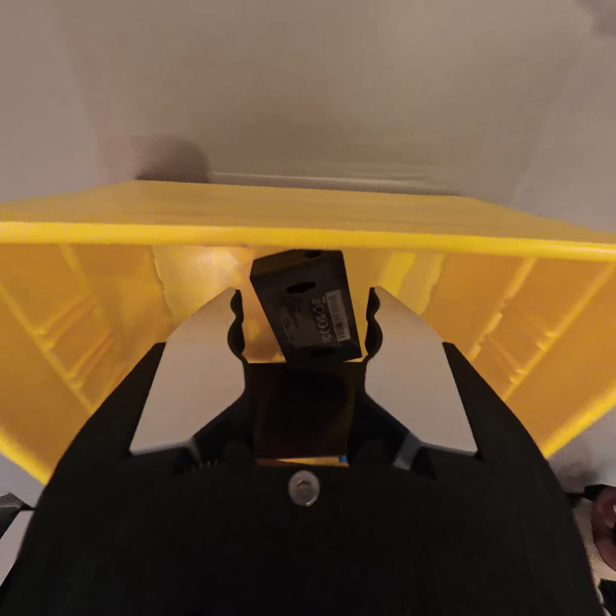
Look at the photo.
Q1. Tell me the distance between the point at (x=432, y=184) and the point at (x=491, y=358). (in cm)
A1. 10.0 centimeters

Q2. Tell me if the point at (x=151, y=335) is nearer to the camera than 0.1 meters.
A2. Nope

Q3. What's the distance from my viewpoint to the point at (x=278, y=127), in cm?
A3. 12.5 centimeters

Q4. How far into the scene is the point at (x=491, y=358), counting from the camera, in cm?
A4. 13.8 centimeters

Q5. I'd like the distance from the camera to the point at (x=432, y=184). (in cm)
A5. 14.5 centimeters

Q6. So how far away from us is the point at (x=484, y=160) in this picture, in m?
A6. 0.140 meters

